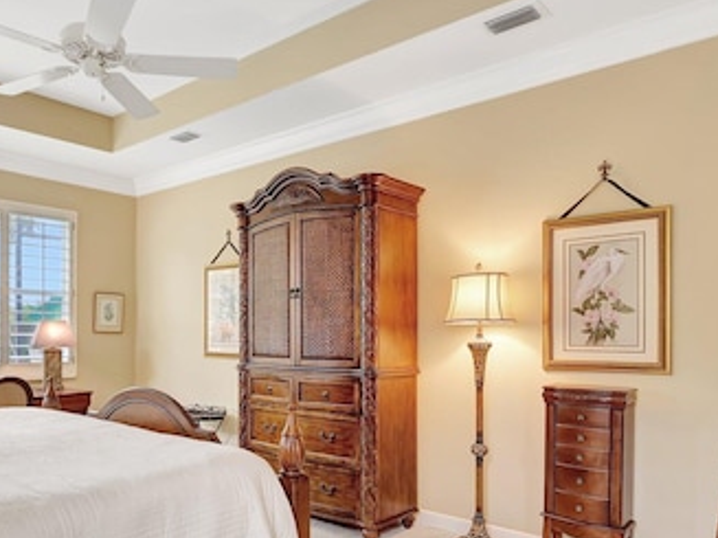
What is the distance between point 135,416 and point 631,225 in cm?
270

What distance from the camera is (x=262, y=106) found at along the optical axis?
431cm

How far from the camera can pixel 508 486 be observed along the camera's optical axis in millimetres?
3632

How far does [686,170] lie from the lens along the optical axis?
11.0 feet

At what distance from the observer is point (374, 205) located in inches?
149

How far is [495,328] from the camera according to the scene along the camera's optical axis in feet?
12.6

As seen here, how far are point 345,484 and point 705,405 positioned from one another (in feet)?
6.28

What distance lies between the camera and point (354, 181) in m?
3.82

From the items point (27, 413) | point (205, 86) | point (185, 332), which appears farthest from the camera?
point (185, 332)

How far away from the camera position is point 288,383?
395 cm

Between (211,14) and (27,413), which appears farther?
(211,14)

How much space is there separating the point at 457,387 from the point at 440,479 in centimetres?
61

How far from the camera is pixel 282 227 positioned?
4.14m

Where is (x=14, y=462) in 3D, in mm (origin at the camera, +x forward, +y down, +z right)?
(1864, 649, -1163)

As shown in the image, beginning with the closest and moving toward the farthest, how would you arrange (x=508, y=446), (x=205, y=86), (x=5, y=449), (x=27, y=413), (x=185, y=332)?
1. (x=5, y=449)
2. (x=27, y=413)
3. (x=508, y=446)
4. (x=205, y=86)
5. (x=185, y=332)

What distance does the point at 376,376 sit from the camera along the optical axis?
3621mm

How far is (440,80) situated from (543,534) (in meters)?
2.72

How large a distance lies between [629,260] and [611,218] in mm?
236

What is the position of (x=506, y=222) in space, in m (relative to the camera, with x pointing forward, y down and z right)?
(3.84, -0.25, 0.84)

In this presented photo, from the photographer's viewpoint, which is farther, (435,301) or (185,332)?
(185,332)

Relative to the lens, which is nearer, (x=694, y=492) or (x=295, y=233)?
(x=694, y=492)

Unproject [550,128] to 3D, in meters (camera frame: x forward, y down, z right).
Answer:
(3.75, -0.75, 1.03)

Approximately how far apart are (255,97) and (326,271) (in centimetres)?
128
